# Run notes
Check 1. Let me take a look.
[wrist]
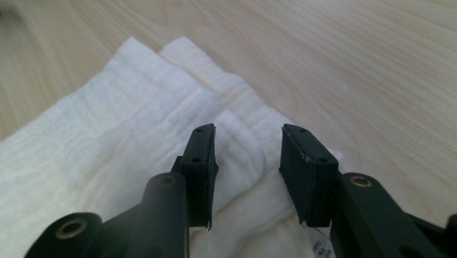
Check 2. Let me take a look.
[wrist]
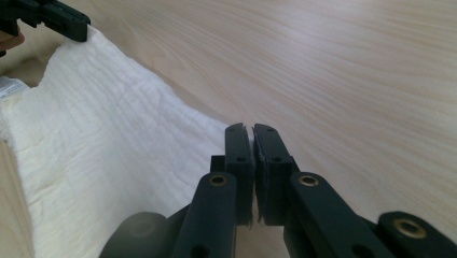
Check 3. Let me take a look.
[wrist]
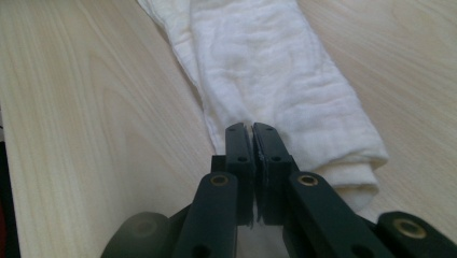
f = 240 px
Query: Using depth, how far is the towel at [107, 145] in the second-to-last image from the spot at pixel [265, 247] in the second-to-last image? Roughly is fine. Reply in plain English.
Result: It's about 15 centimeters.
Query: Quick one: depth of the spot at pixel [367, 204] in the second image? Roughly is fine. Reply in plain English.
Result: It's 13 centimeters away.
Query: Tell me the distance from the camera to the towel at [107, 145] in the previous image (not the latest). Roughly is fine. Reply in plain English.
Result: 19 centimeters.
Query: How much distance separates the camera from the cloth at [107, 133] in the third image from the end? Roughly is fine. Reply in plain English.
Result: 12 centimeters from the camera.
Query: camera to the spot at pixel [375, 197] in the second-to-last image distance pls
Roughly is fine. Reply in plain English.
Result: 13 centimeters.
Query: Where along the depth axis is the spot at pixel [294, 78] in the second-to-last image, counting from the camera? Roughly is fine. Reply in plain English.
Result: Estimated at 20 centimeters.
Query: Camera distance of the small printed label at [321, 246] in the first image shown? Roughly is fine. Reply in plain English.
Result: I'd say 8 centimeters.
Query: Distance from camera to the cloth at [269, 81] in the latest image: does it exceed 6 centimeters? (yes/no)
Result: yes
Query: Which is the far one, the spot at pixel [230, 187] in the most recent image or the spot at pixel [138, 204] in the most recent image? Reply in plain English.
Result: My answer is the spot at pixel [138, 204] in the most recent image.
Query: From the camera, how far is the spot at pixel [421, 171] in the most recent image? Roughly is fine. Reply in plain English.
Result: Depth: 10 centimeters.
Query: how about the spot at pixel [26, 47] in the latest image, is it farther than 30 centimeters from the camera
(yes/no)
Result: no
